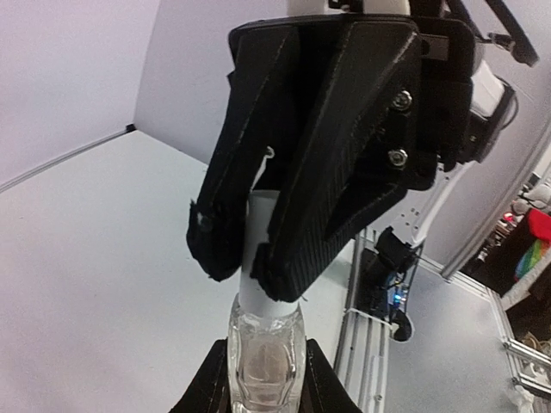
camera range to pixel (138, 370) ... 0.31 metres
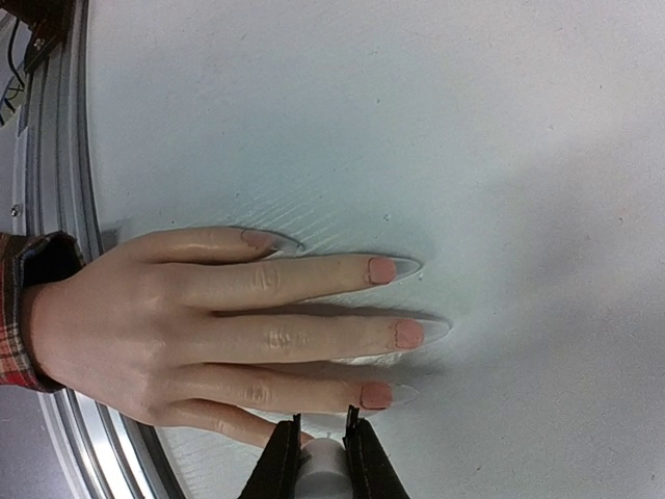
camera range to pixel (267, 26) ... 0.18 metres
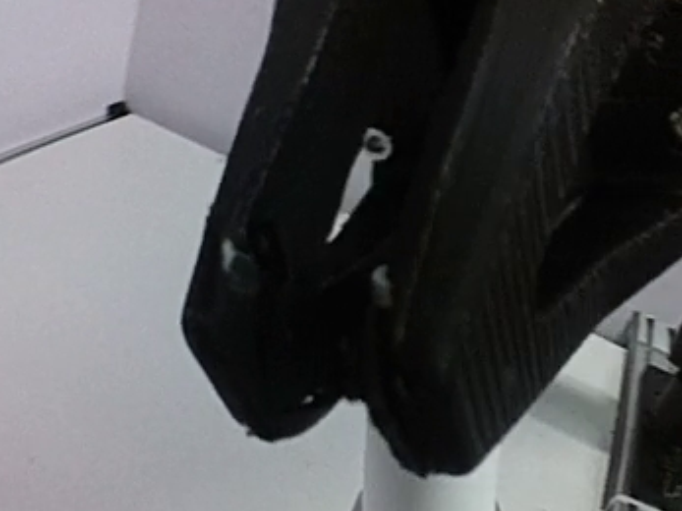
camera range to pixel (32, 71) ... 0.74 metres
